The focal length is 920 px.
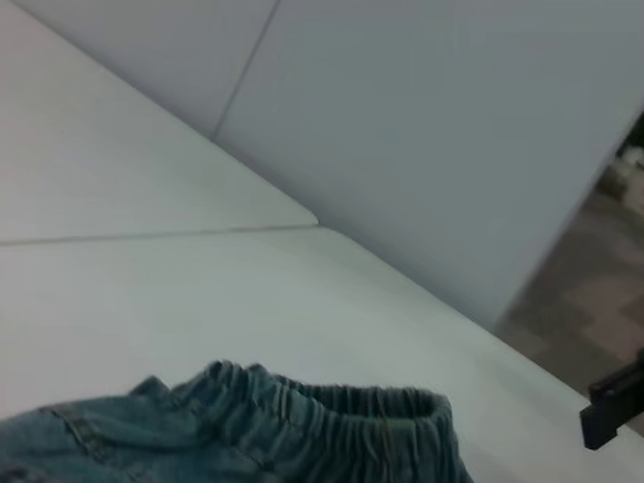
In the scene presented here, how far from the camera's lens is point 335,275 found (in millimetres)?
823

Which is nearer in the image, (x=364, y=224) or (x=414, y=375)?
(x=414, y=375)

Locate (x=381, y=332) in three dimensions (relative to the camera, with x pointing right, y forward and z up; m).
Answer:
(0.048, 0.747, -0.074)

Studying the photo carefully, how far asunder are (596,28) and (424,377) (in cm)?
37.1

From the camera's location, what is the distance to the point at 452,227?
929 mm

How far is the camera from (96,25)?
1126mm

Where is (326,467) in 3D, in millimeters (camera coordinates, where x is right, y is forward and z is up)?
(2, 421, -103)

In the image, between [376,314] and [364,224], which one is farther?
[364,224]

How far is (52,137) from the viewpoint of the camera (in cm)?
79.7

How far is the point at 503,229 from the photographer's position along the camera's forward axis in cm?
90.6

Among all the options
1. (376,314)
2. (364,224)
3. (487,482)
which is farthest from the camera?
(364,224)

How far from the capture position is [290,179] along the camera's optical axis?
1.013 meters

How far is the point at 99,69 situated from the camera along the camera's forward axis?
1092mm

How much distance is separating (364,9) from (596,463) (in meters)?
0.502

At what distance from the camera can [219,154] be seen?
100.5 cm

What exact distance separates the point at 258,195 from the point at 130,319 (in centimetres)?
37.8

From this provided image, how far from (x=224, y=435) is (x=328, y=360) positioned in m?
0.227
